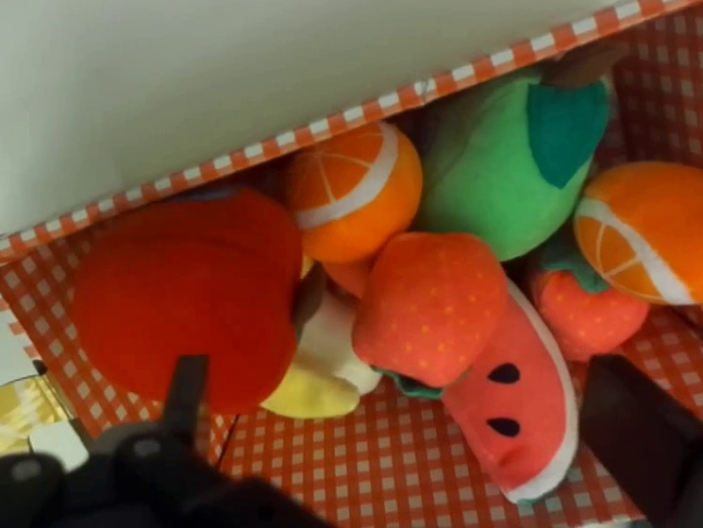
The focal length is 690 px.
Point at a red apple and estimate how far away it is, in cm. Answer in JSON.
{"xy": [194, 291], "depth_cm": 20.1}
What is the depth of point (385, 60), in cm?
29.1
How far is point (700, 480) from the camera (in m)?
0.098
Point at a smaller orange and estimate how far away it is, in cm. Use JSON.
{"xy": [665, 232], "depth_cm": 22.6}
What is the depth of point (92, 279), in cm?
21.7
